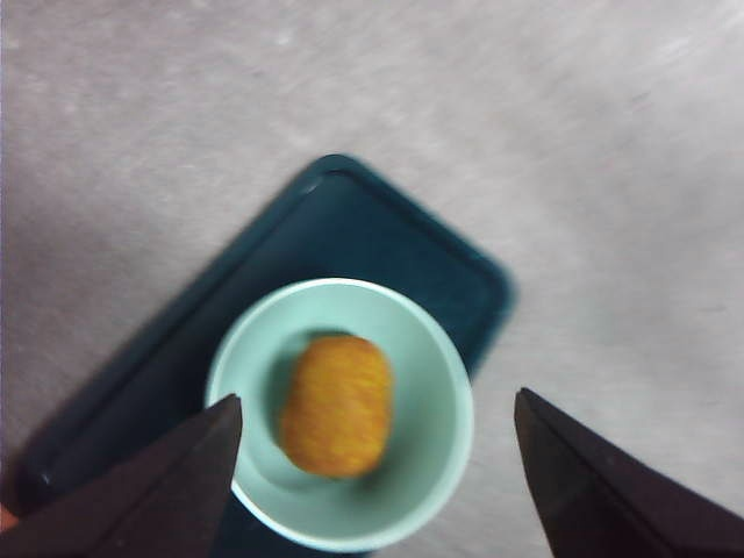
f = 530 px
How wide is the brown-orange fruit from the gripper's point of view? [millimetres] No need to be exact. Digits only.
55
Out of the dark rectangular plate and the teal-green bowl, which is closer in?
teal-green bowl
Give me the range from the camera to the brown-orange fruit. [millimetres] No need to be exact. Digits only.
260
